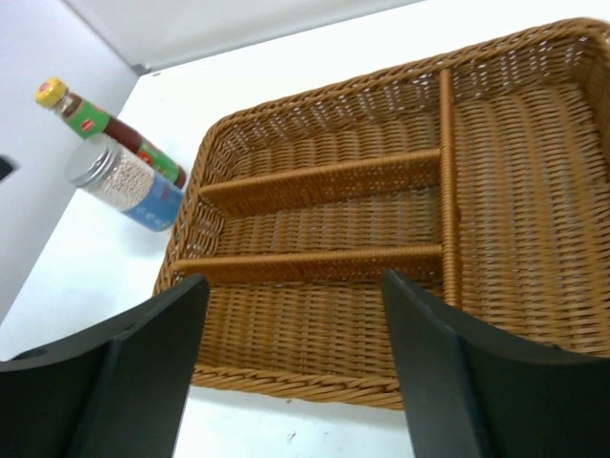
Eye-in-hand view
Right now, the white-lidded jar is 29 cm from the gripper tips.
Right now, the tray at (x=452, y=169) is 18 cm from the gripper tips.
